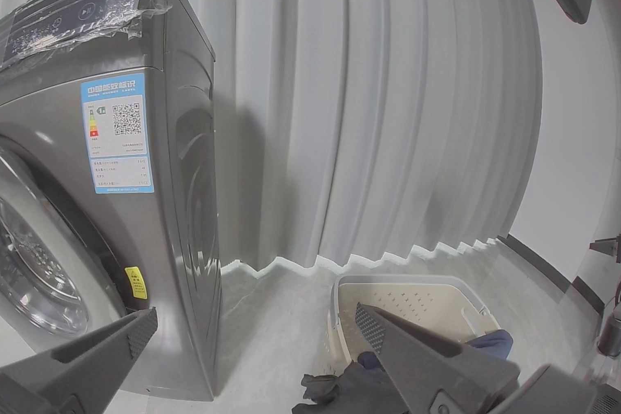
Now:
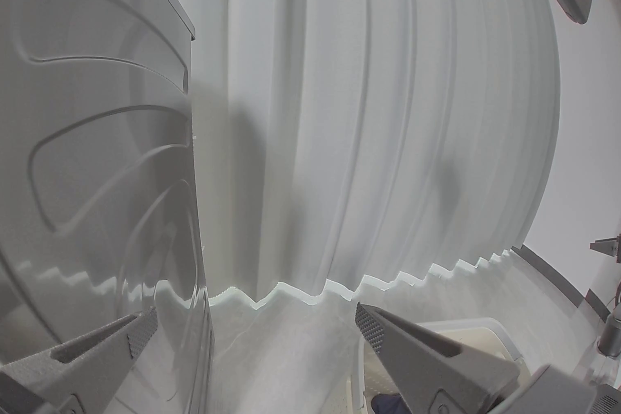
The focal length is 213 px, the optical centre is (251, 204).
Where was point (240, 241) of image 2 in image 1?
[245, 218]
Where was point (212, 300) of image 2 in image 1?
[222, 272]
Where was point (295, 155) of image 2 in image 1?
[289, 148]
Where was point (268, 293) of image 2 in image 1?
[267, 264]
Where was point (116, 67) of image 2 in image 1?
[192, 91]
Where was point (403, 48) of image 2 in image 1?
[376, 61]
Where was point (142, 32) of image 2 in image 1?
[198, 70]
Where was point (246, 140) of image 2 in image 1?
[250, 136]
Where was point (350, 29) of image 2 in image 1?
[331, 48]
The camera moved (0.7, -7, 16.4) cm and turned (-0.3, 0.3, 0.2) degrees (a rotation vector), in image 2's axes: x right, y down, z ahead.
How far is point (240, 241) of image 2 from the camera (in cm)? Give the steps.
Same point in image 1: (245, 218)
Lens distortion: small
Corrected for the turn = (245, 218) rotated by (0.3, -0.3, -0.2) degrees = (244, 217)
Parallax in y = 217 - 241 = -24 px
Pixels from centre = 217 - 204 = 13 px
Depth = (focal length * move down - pixels from centre * move ahead) / parallax = (213 * (-7) - 13 * 16.4) / (-24) = (-1491 - 213.2) / (-24) = -1704.2 / (-24) = 71.0 cm
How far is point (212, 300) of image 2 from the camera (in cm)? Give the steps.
Same point in image 1: (222, 272)
Lens distortion: too large to triangulate
Depth by eye ≈ 77.0 cm
